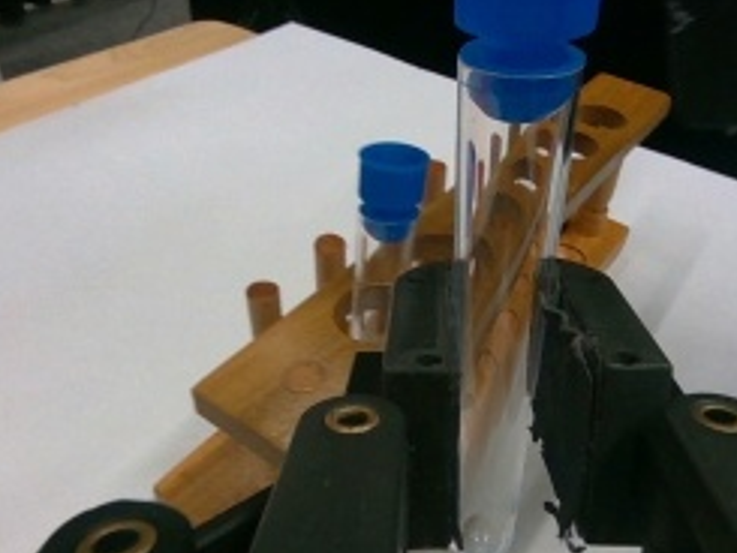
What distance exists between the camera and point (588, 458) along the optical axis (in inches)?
2.97

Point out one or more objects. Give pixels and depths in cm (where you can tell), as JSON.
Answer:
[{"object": "clear glass test tube", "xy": [491, 308]}, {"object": "wooden rack", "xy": [269, 380], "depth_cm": 15.1}]

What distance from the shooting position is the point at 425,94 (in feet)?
1.53

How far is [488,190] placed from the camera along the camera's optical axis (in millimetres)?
69

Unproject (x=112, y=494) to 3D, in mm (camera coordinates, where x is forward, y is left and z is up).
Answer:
(223, 84, -72)

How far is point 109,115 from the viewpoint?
41.9cm

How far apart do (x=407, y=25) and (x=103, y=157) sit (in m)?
0.89

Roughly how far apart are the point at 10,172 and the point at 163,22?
203.2cm

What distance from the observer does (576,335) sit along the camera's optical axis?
8.0 centimetres

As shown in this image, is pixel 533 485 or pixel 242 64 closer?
pixel 533 485

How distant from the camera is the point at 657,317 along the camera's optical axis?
0.969ft

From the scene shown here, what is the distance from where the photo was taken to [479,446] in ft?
0.30

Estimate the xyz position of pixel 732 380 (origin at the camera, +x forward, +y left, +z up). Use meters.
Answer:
(0.267, -0.158, -0.045)

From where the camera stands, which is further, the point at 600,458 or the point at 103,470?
the point at 103,470

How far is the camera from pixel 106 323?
11.18 inches

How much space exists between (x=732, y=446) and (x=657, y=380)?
1.1 cm

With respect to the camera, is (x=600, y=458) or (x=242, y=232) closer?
(x=600, y=458)

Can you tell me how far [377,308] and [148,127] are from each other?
294 millimetres
